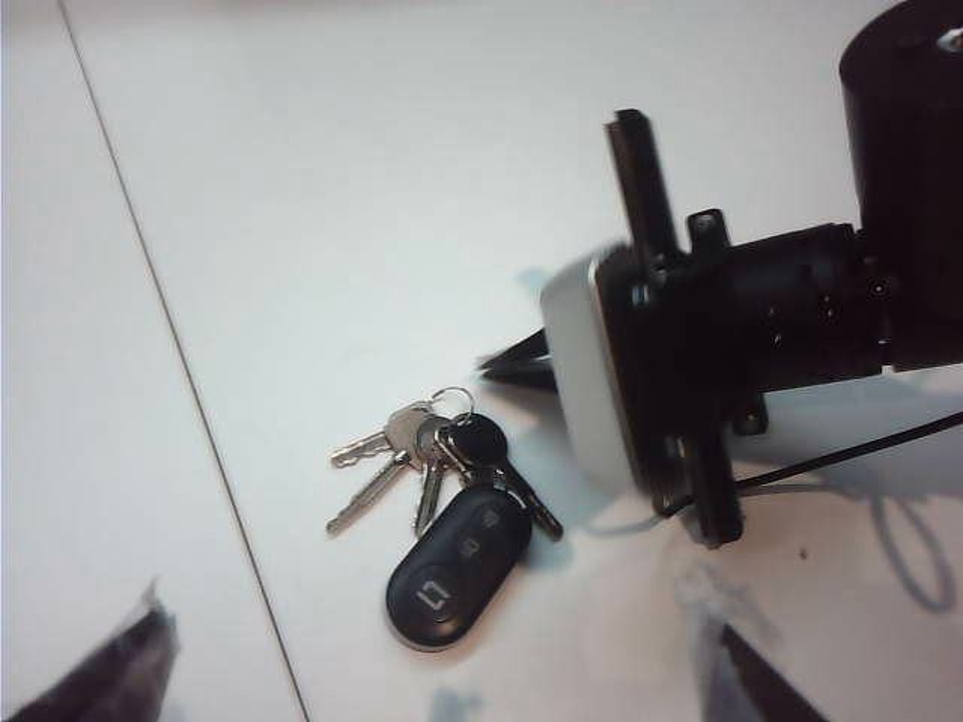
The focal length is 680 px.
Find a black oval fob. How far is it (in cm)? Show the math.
Position in the image: (446, 579)
Endpoints: (403, 637), (509, 497)
Size in pixels = sqrt((509 - 403)^2 + (637 - 497)^2) = 176 px
Real size ≈ 6.7 cm
Depth = focal length * real size / size in pixels = 680 * 6.7 / 176 = 25.9 cm
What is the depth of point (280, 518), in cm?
27.2
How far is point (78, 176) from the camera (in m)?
0.35
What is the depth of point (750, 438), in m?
0.32
